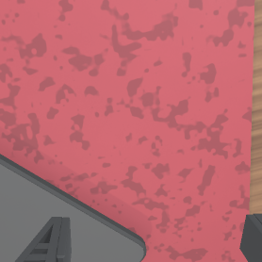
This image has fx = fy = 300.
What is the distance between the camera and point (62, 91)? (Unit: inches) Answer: Roughly 6.3 in from the viewpoint.
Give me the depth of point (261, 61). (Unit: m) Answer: About 0.171 m.
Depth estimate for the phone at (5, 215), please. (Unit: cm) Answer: 17.0 cm, roughly.
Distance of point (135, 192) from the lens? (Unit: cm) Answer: Somewhere near 18.4 cm.
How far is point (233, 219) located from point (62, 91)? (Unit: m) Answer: roughly 0.132 m
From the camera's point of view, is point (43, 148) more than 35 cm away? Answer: No
